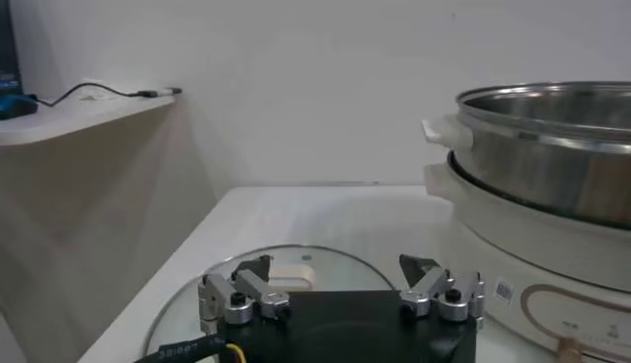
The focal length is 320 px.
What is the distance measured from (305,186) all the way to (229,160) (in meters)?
0.181

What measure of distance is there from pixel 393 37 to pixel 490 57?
0.178 metres

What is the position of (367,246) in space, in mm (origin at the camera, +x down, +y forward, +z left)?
(93, 494, -74)

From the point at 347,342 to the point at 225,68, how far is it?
62.7cm

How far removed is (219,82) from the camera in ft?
2.173

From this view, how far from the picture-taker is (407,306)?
6.31 inches

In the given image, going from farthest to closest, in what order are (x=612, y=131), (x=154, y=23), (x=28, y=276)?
(x=28, y=276) → (x=154, y=23) → (x=612, y=131)

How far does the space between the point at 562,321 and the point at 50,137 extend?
1.956ft

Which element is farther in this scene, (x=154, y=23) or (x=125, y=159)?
(x=125, y=159)

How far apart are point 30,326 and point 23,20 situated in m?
0.919

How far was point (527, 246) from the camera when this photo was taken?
0.284m

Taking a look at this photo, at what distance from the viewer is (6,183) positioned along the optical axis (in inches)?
32.31

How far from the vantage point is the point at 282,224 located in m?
0.568

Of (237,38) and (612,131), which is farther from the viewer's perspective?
(237,38)

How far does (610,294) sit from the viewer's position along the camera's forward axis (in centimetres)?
25.3

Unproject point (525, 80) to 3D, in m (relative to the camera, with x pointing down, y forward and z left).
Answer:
(-0.191, 0.589, -0.379)

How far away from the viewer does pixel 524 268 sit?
293mm

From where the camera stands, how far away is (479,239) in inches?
13.03

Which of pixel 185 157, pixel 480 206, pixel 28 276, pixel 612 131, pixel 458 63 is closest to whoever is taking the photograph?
pixel 612 131

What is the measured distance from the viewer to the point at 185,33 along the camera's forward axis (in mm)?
636

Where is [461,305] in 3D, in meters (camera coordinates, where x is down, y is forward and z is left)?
(0.058, 0.155, -0.069)

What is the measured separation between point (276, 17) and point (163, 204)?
505mm

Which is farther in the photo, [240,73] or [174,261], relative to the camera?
[240,73]
